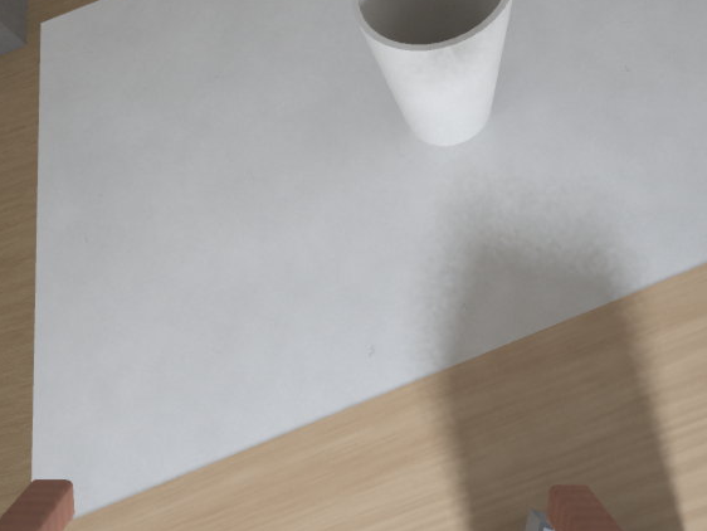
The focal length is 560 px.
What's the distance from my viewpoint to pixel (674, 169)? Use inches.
Roughly 10.8 inches.
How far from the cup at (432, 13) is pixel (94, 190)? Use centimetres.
Looks like 23.2 centimetres.
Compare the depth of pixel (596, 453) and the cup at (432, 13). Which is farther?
The cup at (432, 13) is the farther one.
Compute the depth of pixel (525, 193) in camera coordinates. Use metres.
About 0.288 metres.
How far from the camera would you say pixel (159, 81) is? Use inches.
14.7 inches, roughly.
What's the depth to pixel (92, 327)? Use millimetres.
322 millimetres from the camera.
